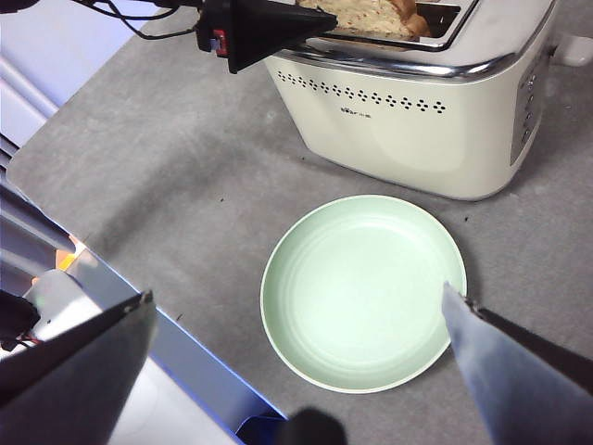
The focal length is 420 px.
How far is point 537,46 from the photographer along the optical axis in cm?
30.3

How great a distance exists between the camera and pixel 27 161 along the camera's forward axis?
75.4 centimetres

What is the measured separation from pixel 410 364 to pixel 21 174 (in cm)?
72.8

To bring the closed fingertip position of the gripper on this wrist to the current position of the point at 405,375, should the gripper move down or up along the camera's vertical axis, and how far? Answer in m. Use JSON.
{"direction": "down", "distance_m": 0.105}

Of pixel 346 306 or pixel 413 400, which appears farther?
pixel 346 306

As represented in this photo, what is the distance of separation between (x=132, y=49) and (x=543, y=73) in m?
0.76

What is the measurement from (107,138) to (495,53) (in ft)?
2.06

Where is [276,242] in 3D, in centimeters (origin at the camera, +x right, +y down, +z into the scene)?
(-3.2, 2.5, 48.7)

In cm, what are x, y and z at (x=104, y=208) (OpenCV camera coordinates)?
(-29.5, -1.9, 62.0)

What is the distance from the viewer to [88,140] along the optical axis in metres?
0.72

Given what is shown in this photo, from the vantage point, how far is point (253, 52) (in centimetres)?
33.0

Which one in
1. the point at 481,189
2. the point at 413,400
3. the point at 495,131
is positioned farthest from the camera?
the point at 481,189

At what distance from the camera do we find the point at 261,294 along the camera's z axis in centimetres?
42.7

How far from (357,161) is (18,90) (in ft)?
4.01

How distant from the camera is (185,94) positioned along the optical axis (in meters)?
0.70

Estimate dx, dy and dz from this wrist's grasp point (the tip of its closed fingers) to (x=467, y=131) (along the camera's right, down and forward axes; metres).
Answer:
(0.130, -0.097, 0.199)

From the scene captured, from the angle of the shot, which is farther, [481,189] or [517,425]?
[481,189]

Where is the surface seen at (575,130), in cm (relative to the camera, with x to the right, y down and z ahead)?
(28.1, -9.4, 43.3)

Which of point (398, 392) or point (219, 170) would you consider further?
point (219, 170)

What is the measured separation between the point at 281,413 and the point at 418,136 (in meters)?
0.28

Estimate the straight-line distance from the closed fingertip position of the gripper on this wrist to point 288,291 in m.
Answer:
0.31

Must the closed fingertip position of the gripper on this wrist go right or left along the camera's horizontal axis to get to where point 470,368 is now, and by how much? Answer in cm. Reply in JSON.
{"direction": "right", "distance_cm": 4.7}

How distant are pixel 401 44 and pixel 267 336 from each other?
0.30m

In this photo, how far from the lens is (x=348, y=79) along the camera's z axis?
0.34 m

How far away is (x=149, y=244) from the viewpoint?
0.55 meters

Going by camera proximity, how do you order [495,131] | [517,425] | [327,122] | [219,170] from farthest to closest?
[219,170] → [327,122] → [495,131] → [517,425]

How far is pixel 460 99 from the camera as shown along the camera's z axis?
30.6 centimetres
